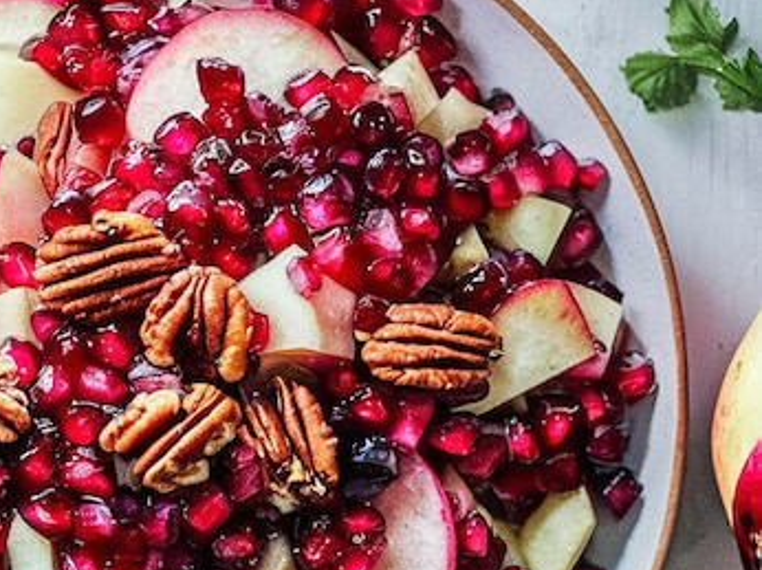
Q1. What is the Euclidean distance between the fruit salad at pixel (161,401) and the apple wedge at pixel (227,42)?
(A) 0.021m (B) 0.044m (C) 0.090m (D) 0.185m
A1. C

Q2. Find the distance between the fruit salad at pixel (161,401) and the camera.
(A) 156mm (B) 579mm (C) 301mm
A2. B

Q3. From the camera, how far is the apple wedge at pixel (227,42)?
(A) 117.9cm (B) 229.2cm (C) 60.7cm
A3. C

